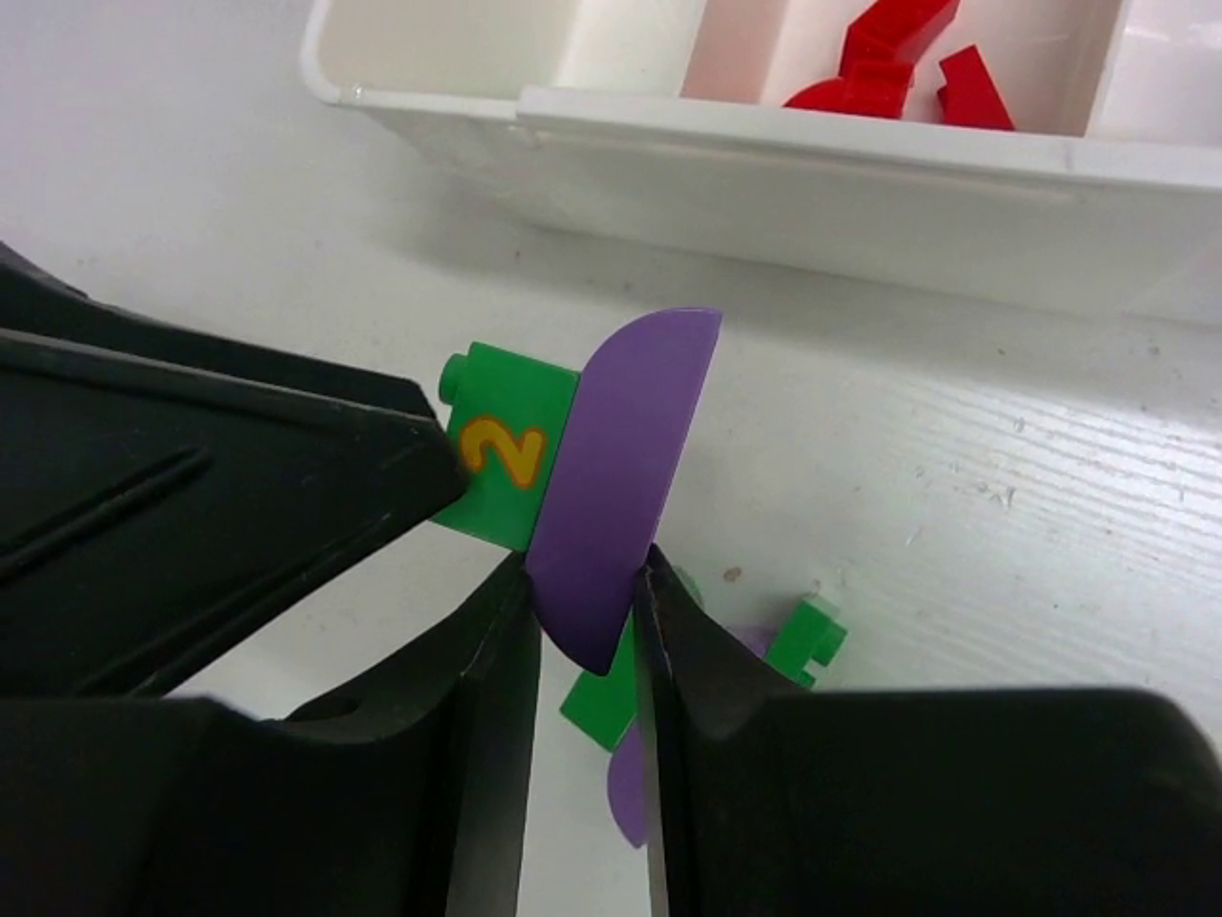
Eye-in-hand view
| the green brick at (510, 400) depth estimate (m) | 0.123 |
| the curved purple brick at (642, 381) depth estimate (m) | 0.120 |
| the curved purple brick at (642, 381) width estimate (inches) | 0.7 |
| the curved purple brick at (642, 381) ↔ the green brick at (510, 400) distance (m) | 0.022 |
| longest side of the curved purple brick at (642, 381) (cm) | 5.7 |
